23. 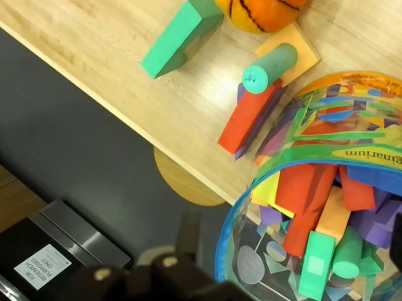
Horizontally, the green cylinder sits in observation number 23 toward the right.
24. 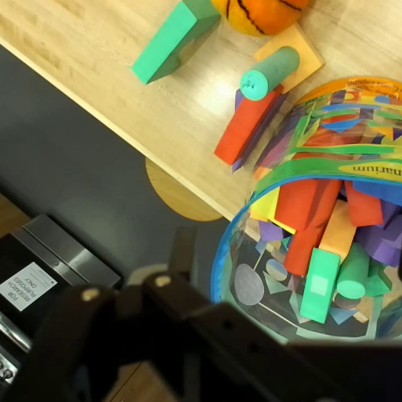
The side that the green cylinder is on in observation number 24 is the right.
